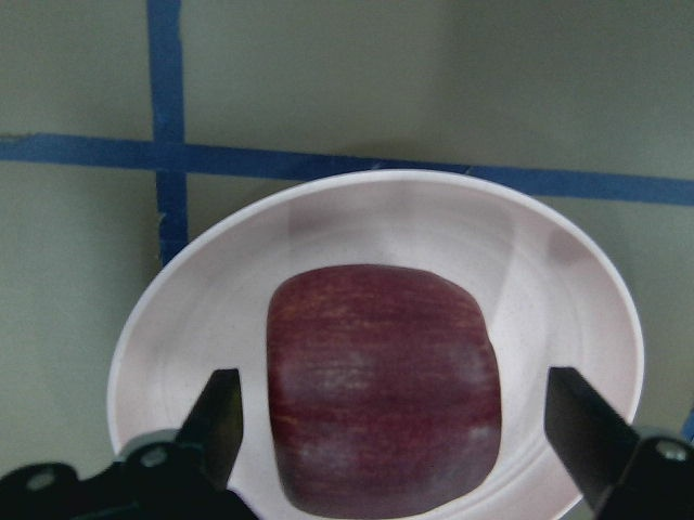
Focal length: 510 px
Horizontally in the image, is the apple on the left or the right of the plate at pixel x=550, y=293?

left

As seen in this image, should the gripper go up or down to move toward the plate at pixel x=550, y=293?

up

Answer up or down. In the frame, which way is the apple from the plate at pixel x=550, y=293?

down

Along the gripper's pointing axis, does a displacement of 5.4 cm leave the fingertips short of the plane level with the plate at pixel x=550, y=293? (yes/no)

no

